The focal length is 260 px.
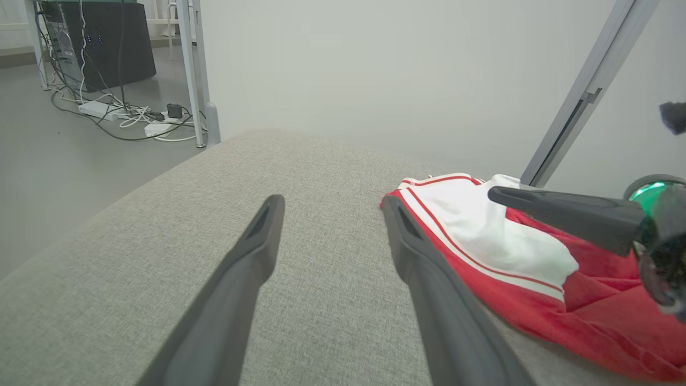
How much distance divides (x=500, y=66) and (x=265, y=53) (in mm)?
625

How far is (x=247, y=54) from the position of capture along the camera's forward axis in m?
0.789

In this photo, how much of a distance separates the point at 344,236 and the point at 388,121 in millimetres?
554

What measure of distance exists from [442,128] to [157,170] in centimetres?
107.5

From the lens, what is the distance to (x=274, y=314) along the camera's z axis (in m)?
0.186

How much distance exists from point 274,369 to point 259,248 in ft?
0.419

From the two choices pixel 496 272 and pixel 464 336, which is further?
pixel 496 272

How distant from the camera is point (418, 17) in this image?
598 mm

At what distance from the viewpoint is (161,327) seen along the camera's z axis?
0.571 feet

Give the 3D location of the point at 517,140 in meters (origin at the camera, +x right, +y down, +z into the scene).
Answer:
(0.445, -0.113, 0.655)

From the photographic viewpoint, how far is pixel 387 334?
18.1 centimetres

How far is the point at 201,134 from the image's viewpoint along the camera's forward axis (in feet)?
3.782

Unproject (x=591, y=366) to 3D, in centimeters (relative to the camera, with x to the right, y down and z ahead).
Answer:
(17.7, 12.9, 17.2)

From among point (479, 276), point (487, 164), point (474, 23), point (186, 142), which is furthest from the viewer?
point (186, 142)

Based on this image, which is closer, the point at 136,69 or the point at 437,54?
the point at 437,54

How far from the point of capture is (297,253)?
23.2 centimetres

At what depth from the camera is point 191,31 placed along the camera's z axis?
2.965 feet

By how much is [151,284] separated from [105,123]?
1.605 metres

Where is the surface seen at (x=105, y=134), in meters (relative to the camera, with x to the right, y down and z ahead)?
(-1.152, -0.249, 1.240)

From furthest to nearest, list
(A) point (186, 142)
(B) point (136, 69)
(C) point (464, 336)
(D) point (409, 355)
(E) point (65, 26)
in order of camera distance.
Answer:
(B) point (136, 69), (E) point (65, 26), (A) point (186, 142), (D) point (409, 355), (C) point (464, 336)

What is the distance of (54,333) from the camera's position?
0.548 feet

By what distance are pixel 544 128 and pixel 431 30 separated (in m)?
0.360
